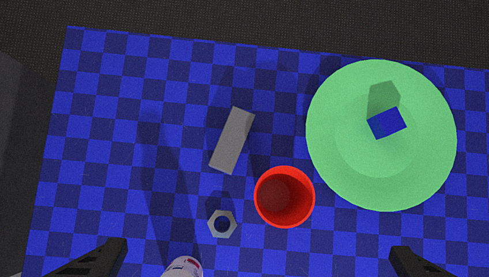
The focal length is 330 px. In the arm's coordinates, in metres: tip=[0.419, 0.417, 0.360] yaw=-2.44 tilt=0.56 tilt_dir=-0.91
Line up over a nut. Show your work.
Nut: pixel (219, 232)
Going straight down, the gripper lands at: (236, 205)
Offset right in the image: about -0.023 m
Offset up in the image: about -0.038 m
Image right, in the arm's axes = (cos(yaw), sin(yaw)) = (cos(-2.44), sin(-2.44)) = (-0.764, -0.645)
Image up, in the arm's axes = (-sin(yaw), cos(yaw)) = (0.645, -0.764)
Move = offset right * image right + offset up * image up = -0.023 * (-0.764, -0.645) + (-0.038) * (0.645, -0.764) = (-0.007, 0.044) m
New position = tip + move = (0.419, 0.417) + (-0.007, 0.044) = (0.412, 0.461) m
Length of the move = sqrt((-0.007)^2 + 0.044^2) = 0.045 m
Already lined up (within 0.02 m)? 0.045 >= 0.02, so no
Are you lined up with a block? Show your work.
Block: pixel (232, 140)
Going straight down, the gripper lands at: (236, 205)
Offset right in the image: about -0.011 m
Offset up in the image: about 0.094 m
Image right, in the arm's axes = (cos(yaw), sin(yaw)) = (cos(-2.44), sin(-2.44)) = (-0.764, -0.645)
Image up, in the arm's axes = (-sin(yaw), cos(yaw)) = (0.645, -0.764)
Move = offset right * image right + offset up * image up = -0.011 * (-0.764, -0.645) + 0.094 * (0.645, -0.764) = (0.069, -0.065) m
New position = tip + move = (0.419, 0.417) + (0.069, -0.065) = (0.488, 0.352) m
Length of the move = sqrt(0.069^2 + (-0.065)^2) = 0.095 m
Lined up (within 0.02 m)? 0.095 >= 0.02, so no
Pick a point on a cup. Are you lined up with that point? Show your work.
Cup: pixel (284, 196)
Going straight down, the gripper lands at: (236, 205)
Offset right in the image: about 0.075 m
Offset up in the image: about 0.015 m
Image right, in the arm's axes = (cos(yaw), sin(yaw)) = (cos(-2.44), sin(-2.44)) = (-0.764, -0.645)
Image up, in the arm's axes = (-sin(yaw), cos(yaw)) = (0.645, -0.764)
Move = offset right * image right + offset up * image up = 0.075 * (-0.764, -0.645) + 0.015 * (0.645, -0.764) = (-0.048, -0.060) m
New position = tip + move = (0.419, 0.417) + (-0.048, -0.060) = (0.371, 0.357) m
Length of the move = sqrt((-0.048)^2 + (-0.060)^2) = 0.077 m
Lined up (within 0.02 m)? 0.077 >= 0.02, so no
